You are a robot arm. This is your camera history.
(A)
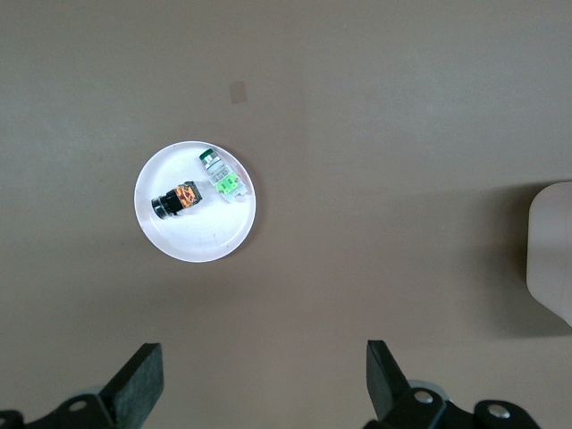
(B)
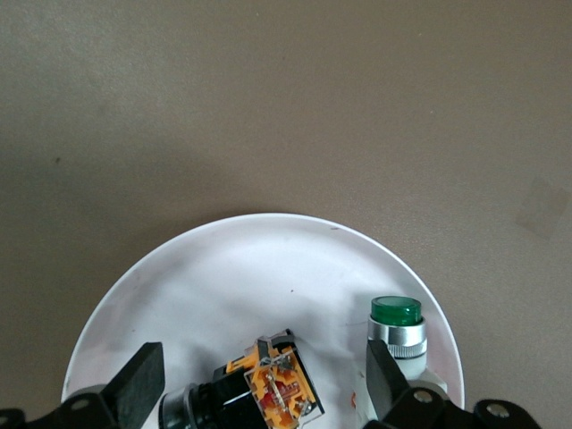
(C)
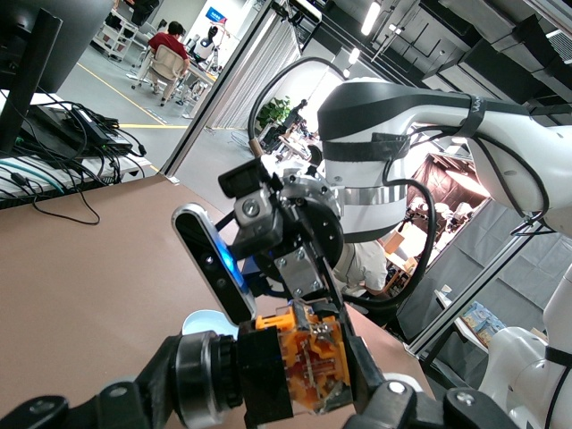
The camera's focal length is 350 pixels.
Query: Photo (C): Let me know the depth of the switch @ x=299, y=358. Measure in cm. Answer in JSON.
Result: {"answer_cm": 12.0}
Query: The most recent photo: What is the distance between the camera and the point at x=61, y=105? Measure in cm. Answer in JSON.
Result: {"answer_cm": 105.0}
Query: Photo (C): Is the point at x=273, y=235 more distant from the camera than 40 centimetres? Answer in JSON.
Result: {"answer": false}
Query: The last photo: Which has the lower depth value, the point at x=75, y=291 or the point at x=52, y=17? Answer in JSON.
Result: {"answer": "point at x=75, y=291"}
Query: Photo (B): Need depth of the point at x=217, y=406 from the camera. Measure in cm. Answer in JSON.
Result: {"answer_cm": 13.7}
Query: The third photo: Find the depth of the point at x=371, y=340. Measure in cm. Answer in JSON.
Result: {"answer_cm": 123.4}
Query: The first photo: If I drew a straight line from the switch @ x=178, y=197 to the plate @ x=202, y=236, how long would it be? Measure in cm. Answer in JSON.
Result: {"answer_cm": 7.5}
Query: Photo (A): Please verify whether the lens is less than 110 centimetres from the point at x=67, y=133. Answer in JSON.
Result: {"answer": true}
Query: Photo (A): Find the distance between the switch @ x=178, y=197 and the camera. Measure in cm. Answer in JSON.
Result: {"answer_cm": 50.9}
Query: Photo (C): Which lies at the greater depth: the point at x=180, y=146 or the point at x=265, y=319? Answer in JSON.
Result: {"answer": "point at x=180, y=146"}
